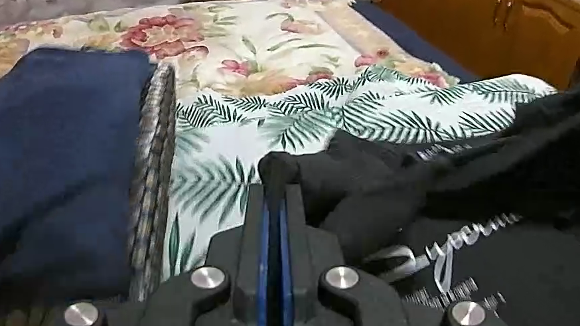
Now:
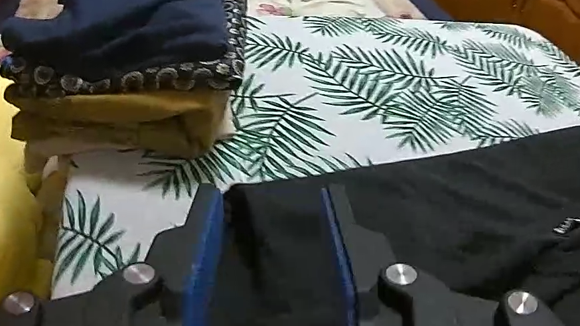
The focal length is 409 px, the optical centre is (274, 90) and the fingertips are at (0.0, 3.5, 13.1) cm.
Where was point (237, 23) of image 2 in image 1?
[152, 198]
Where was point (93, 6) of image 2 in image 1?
out of view
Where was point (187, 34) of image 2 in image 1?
[68, 275]
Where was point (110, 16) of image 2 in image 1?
out of view
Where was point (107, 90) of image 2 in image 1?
out of view
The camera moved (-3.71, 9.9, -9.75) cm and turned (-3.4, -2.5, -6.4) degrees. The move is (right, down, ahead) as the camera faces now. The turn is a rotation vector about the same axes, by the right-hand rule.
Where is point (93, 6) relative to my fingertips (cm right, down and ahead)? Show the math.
Same point in image 1: out of view, so can't triangulate
Estimated depth ≈ 26.7 cm
Right of the camera ≈ -12.9 cm
Down from the camera ≈ -6.0 cm
From the fingertips = (right, down, depth) − fingertips = (-12.9, -6.0, 26.7) − (0.0, 3.5, 13.1) = (-12.9, -9.5, 13.6) cm
Would closing now pinch that exact spot? no
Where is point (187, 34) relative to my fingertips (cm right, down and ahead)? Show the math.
Same point in image 1: (68, 275)
Lens distortion: too large to triangulate
Estimated depth ≈ 26.2 cm
Right of the camera ≈ -5.7 cm
Down from the camera ≈ -3.7 cm
From the fingertips = (right, down, depth) − fingertips = (-5.7, -3.7, 26.2) − (0.0, 3.5, 13.1) = (-5.7, -7.2, 13.1) cm
Would closing now pinch that exact spot? no
